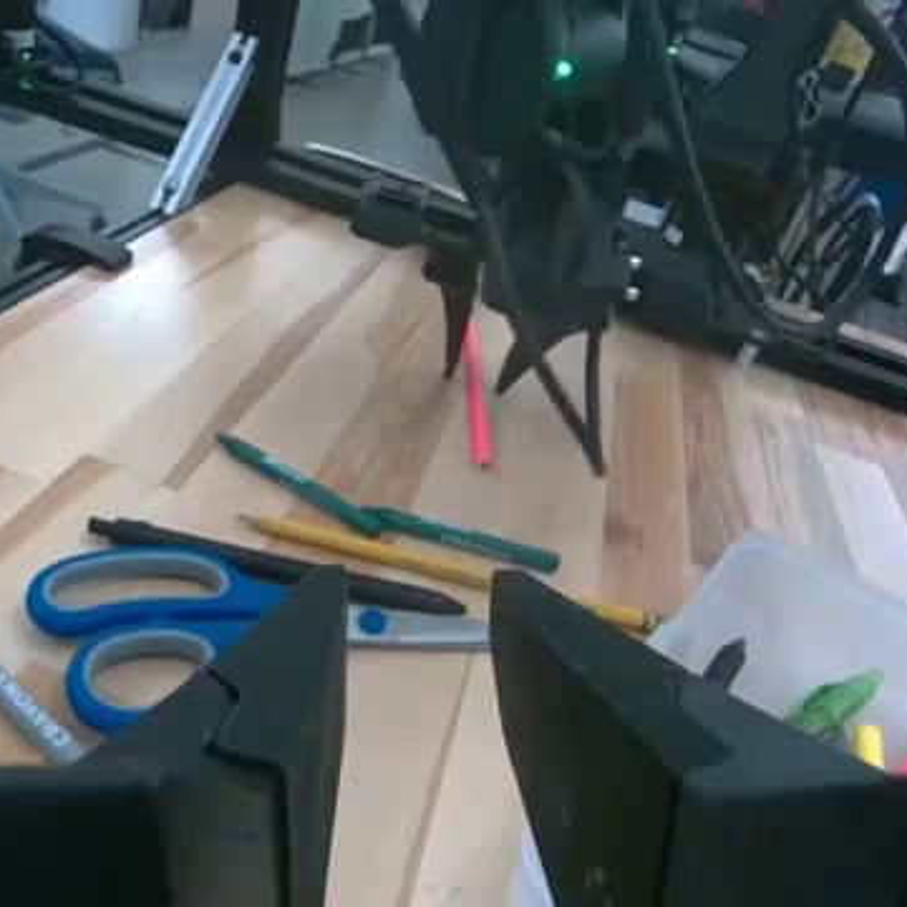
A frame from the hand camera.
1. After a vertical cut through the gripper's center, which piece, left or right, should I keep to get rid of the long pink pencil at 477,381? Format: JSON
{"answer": "left"}
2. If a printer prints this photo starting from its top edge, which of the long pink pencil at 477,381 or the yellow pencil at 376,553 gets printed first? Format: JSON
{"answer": "the long pink pencil"}
